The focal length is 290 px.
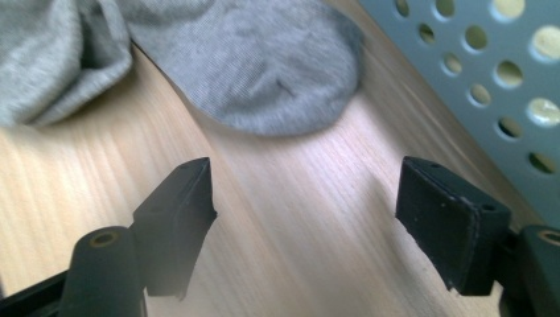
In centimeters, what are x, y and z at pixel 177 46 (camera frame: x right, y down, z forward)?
(-4.9, -5.4, 13.9)

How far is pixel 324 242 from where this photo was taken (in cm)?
11.7

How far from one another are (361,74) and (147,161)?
106mm

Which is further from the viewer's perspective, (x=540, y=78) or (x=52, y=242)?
(x=52, y=242)

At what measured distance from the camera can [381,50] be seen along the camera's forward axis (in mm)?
134

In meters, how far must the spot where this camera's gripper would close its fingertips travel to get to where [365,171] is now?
0.029

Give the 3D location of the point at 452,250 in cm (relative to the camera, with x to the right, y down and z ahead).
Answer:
(4.3, 2.3, 7.1)

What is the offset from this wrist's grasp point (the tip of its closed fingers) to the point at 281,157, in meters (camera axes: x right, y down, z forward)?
(-0.008, -0.007, 0.014)

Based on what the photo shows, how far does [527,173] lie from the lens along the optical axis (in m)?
0.104

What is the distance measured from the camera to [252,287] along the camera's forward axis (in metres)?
0.116

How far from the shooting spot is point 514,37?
81mm

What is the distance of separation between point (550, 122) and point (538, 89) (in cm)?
1.2

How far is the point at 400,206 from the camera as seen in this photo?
0.318 feet

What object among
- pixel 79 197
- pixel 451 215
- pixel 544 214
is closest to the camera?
pixel 451 215

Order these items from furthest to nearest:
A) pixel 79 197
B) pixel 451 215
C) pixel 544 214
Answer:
pixel 79 197, pixel 544 214, pixel 451 215

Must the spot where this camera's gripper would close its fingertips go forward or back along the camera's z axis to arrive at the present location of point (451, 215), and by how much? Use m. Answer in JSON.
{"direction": "back", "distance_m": 0.042}

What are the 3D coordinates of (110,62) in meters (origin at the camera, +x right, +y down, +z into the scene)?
(-0.075, -0.042, 0.126)

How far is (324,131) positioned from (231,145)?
0.042 metres

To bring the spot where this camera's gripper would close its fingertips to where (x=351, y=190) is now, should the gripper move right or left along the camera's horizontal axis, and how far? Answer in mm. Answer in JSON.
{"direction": "right", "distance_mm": 22}

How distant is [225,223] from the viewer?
0.122 meters

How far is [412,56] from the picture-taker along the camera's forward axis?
0.124 m

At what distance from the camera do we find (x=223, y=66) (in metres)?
0.111

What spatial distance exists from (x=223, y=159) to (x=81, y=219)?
0.069 meters

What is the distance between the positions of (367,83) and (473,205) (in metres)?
0.079

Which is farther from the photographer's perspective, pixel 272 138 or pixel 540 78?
pixel 272 138

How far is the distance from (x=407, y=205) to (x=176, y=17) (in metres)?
0.134

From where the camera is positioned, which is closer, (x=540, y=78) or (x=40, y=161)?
(x=540, y=78)
